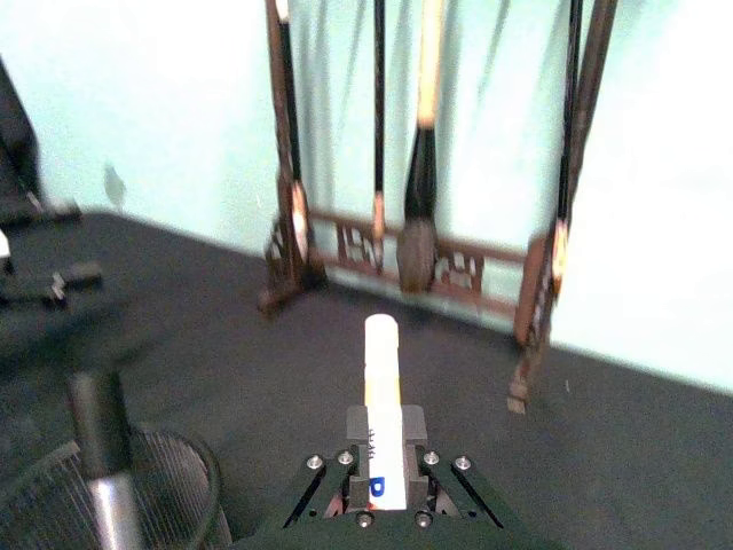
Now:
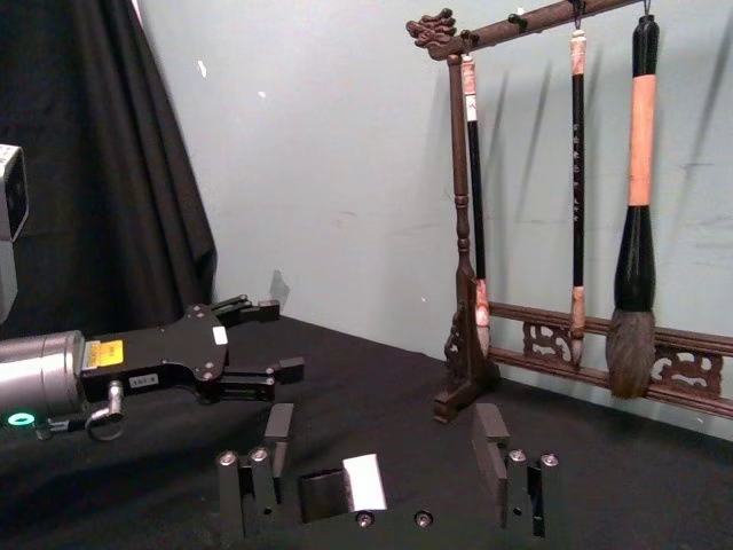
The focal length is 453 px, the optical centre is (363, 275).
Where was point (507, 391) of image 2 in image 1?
[329, 288]
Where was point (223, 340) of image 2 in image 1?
[5, 252]
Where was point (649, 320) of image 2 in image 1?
[430, 229]
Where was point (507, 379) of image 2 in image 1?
[333, 277]
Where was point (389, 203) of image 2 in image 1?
[222, 96]
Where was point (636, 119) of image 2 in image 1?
[425, 40]
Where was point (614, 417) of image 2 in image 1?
[409, 312]
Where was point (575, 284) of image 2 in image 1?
[376, 194]
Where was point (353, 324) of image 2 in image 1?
[193, 223]
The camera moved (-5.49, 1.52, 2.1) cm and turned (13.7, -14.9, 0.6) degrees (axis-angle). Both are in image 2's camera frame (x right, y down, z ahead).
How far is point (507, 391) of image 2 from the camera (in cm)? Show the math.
Same point in image 1: (329, 288)
Lens distortion: small
Corrected for the turn = (329, 288) rotated by (-13.7, 14.9, -0.6) degrees = (450, 401)
Parallax in x = 450 - 507 = -57 px
Pixels from centre = 450 - 363 = 87 px
Depth = (focal length * move right - pixels from centre * move ahead) / parallax = (453 * (-5.49) - 87 * 2.1) / (-57) = (-2486.97 - 182.7) / (-57) = -2669.67 / (-57) = 46.8 cm
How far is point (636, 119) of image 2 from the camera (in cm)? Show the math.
Same point in image 1: (425, 40)
Lens distortion: small
Corrected for the turn = (425, 40) rotated by (-13.7, 14.9, -0.6) degrees = (539, 153)
Parallax in x = 539 - 636 = -97 px
Pixels from centre = 539 - 363 = 176 px
Depth = (focal length * move right - pixels from centre * move ahead) / parallax = (453 * (-5.49) - 176 * 2.1) / (-97) = (-2486.97 - 369.6) / (-97) = -2856.57 / (-97) = 29.4 cm
